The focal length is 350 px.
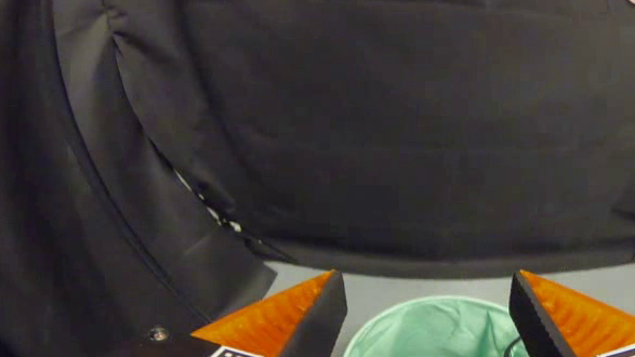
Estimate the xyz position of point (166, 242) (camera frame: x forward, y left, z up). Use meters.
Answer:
(0.922, 0.450, -0.217)

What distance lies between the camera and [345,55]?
0.620 meters

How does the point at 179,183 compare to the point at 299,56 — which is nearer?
the point at 299,56

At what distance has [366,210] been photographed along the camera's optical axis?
0.945 metres

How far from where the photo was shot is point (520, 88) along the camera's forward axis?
592 millimetres

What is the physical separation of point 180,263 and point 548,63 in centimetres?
111.6

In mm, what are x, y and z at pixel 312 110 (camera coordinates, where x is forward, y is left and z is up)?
(735, 15, 162)

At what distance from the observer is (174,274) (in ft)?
3.079

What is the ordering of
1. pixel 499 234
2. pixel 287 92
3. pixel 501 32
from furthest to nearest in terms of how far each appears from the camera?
pixel 499 234 > pixel 287 92 > pixel 501 32

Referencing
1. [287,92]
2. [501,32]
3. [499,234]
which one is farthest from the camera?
[499,234]

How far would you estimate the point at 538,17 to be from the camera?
47.4cm

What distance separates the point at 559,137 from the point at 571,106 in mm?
100

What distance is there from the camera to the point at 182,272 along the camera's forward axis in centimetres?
96.1

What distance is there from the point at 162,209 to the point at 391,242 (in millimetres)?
687

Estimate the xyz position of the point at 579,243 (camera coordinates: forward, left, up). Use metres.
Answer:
(0.905, -0.845, -0.293)

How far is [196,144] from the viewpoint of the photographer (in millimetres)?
891

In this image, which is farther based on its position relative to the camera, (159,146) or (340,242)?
(340,242)

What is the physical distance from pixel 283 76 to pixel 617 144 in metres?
0.815

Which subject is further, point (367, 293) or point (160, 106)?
point (367, 293)

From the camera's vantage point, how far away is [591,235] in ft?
2.803

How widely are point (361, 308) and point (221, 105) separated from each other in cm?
80.1

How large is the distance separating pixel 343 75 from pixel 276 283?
2.948 ft

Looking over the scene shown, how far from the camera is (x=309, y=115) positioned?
29.38 inches
